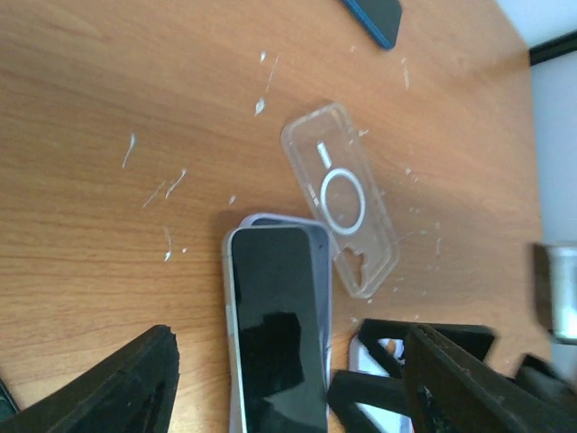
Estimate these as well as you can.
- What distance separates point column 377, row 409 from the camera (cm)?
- About 29.3 centimeters from the camera.
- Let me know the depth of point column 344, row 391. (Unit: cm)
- The depth is 14.5 centimeters.
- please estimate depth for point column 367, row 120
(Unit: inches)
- Somewhere near 12.9 inches.
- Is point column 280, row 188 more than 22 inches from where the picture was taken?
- No
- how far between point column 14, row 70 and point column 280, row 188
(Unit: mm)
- Looks like 158 millimeters.
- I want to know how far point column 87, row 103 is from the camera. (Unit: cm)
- Its depth is about 17.3 centimeters.
